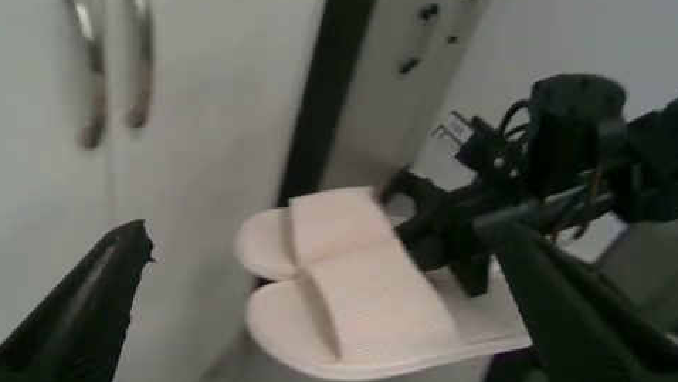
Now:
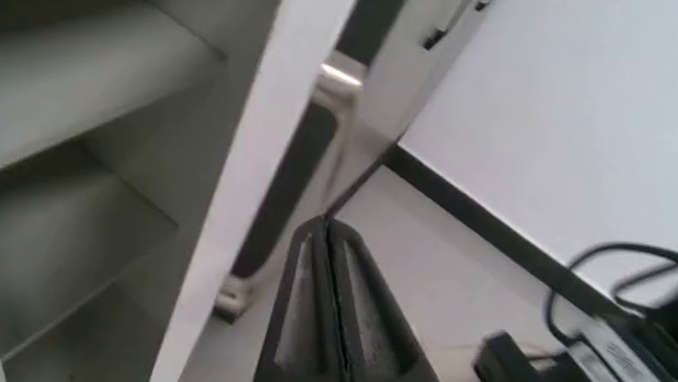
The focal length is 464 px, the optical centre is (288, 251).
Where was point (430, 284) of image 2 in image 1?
hidden
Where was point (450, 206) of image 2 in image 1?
hidden
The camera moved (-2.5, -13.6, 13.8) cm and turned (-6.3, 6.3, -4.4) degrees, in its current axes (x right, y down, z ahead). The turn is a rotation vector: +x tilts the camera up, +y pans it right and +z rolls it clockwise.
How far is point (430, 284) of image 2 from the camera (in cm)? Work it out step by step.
Same point in image 1: hidden, so can't triangulate
Depth: about 117.0 cm
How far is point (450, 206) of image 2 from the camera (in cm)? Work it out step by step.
Same point in image 1: hidden, so can't triangulate
Depth: about 138.2 cm
